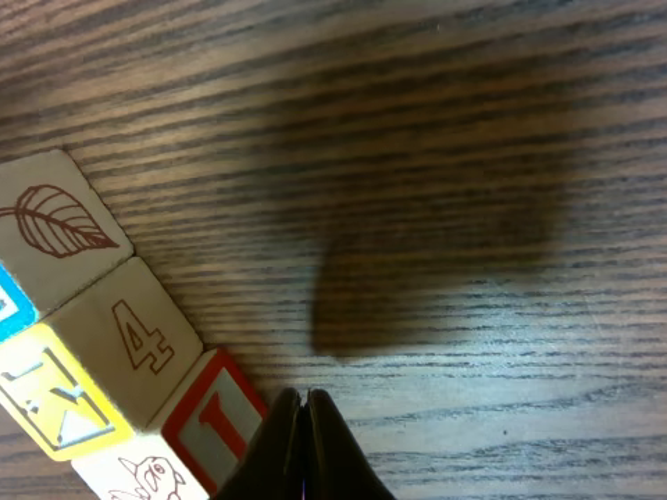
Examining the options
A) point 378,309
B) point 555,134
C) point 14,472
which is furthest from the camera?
point 14,472

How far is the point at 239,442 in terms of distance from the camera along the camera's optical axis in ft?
0.344

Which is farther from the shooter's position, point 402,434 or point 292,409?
point 402,434

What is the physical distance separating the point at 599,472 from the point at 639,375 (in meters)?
0.027

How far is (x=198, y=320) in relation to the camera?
112 mm

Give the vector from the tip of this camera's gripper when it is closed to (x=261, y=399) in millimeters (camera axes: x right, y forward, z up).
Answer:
(-12, 23, -5)

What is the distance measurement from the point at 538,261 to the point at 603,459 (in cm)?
5.0

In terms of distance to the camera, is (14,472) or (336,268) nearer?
(336,268)

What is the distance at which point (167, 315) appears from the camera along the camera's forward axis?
0.106 meters

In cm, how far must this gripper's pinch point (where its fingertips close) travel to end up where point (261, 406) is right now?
2.5

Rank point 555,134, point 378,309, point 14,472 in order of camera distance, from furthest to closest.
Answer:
point 14,472 > point 378,309 > point 555,134

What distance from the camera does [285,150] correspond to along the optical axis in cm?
9.0

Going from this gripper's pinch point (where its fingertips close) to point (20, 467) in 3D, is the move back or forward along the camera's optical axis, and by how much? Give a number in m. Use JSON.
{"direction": "forward", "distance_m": 0.064}

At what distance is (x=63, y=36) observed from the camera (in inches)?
3.53

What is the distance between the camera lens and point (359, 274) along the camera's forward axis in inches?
3.83

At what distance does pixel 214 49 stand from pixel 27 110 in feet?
0.165

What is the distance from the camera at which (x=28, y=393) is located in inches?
3.50

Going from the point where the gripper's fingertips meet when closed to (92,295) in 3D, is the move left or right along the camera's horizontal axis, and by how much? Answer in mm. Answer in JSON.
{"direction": "left", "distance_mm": 43}

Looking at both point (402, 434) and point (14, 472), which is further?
point (14, 472)

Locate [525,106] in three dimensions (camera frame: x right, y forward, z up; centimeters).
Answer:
(3.2, 7.8, 2.4)

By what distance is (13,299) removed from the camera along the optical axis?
79mm

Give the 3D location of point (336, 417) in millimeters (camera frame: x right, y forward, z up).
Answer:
(0, 78, -29)

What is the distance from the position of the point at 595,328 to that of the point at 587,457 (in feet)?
0.110

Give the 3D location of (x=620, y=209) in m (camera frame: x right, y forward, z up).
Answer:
(0.050, 0.082, 0.007)

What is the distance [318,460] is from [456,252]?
48 mm

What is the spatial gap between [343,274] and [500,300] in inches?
1.27

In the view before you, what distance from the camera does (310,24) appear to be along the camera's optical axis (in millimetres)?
80
